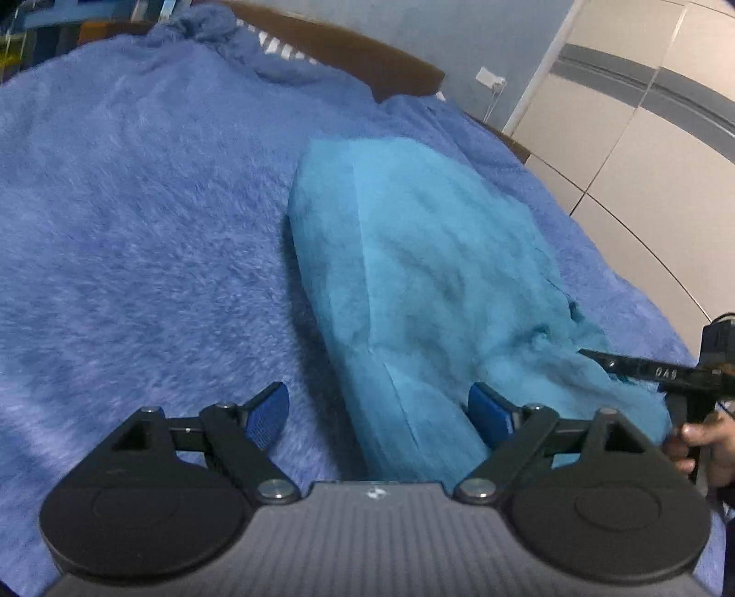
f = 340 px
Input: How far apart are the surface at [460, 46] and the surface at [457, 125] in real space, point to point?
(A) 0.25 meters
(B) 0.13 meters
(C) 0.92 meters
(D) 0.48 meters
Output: (C) 0.92 meters
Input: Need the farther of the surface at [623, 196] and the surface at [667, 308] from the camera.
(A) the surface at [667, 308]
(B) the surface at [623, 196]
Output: (B) the surface at [623, 196]
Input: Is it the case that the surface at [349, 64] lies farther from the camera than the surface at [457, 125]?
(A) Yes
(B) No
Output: (A) Yes
